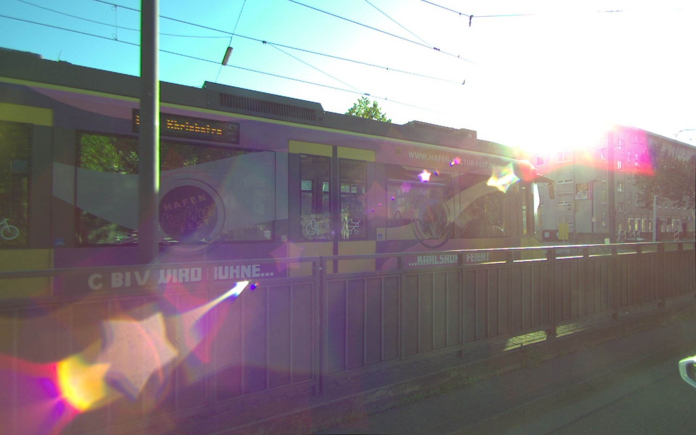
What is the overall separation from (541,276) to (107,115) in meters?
5.19

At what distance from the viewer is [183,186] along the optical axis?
14.5 feet

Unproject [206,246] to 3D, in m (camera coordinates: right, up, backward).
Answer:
(-1.85, -0.33, -4.59)

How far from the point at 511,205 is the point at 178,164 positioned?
6750 millimetres

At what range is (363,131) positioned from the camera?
20.1 feet

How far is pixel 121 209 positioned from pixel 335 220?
9.37 feet

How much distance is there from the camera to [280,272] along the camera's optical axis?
5094 millimetres

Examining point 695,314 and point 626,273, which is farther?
point 695,314

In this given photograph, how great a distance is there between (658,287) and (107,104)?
7939mm

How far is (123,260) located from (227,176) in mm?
1550

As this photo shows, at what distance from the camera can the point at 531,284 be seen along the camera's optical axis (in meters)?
3.85

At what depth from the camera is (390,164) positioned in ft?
20.2

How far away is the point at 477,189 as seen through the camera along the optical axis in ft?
23.8

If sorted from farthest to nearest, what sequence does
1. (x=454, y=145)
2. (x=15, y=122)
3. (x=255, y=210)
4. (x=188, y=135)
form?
(x=454, y=145)
(x=255, y=210)
(x=188, y=135)
(x=15, y=122)

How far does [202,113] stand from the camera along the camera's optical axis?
4658 millimetres

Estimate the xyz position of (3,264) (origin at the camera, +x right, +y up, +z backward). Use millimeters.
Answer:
(-3515, -430, -3612)

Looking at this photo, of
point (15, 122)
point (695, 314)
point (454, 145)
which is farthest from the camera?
point (454, 145)

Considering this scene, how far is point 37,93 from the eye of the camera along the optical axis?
3782 mm

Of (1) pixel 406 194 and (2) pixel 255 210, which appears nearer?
(2) pixel 255 210

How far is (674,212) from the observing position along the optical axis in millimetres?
58323

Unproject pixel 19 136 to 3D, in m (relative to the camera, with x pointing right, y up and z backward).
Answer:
(-3.41, 0.83, -3.68)

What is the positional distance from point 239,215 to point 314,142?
1546 mm

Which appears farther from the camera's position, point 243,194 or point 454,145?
point 454,145
